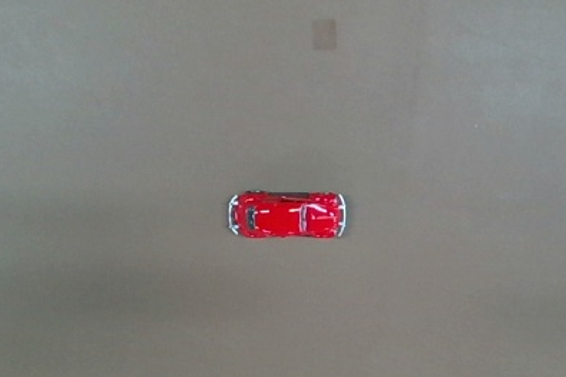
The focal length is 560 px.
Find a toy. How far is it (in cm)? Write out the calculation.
Location: (287, 214)
Endpoints: (228, 215), (346, 215)
Apparent size = 346 - 228 = 118 px
Actual size: about 11.9 cm
Distance from the camera = focal length * actual size / apparent size = 560 * 11.9 / 118 = 56.5 cm
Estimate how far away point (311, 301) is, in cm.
58.5
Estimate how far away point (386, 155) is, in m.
0.565
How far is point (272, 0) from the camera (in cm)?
54.2
